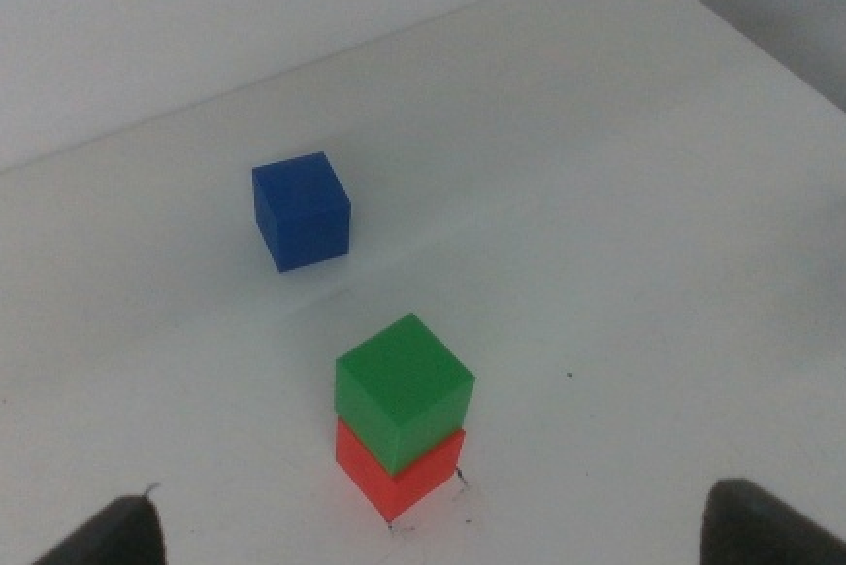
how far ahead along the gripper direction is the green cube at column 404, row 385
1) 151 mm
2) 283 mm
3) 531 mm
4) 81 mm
2
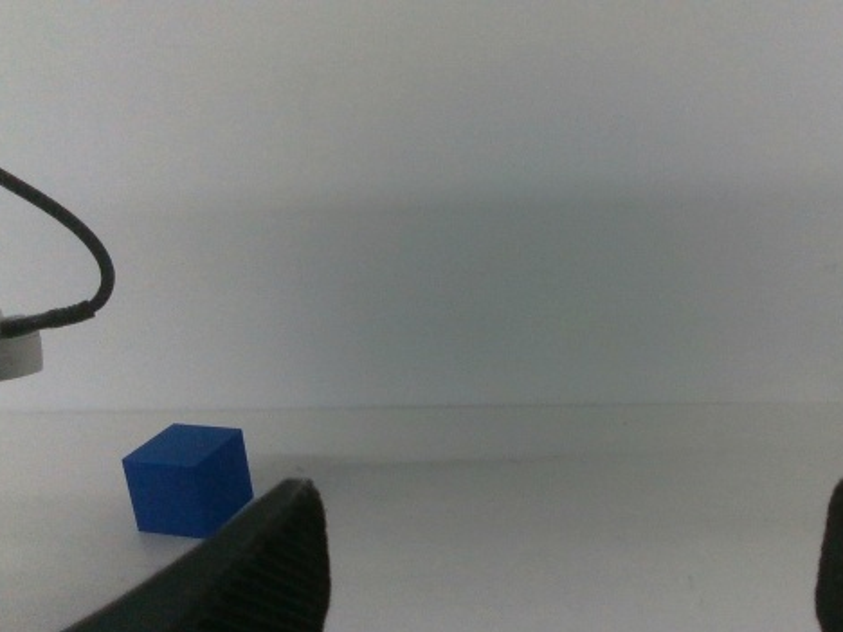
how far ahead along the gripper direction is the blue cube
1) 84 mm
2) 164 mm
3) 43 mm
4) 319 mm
4
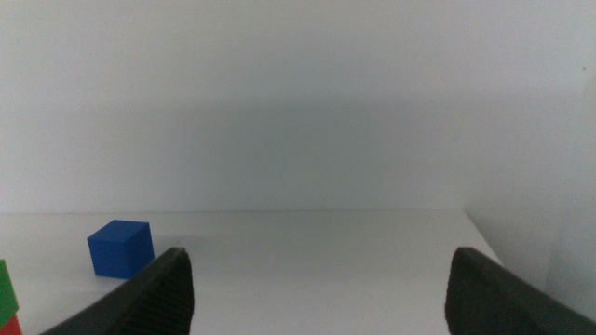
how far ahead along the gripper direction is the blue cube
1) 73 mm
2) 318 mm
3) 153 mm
2
